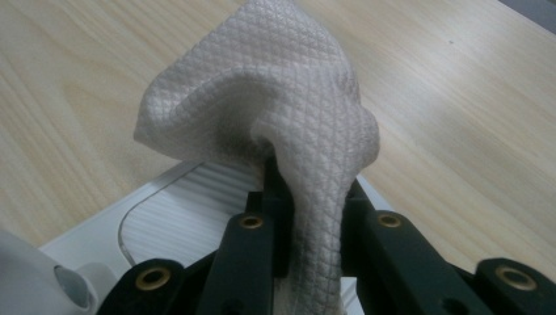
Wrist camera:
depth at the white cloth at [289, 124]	7.7 cm
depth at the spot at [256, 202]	8.5 cm
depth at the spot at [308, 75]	8.2 cm
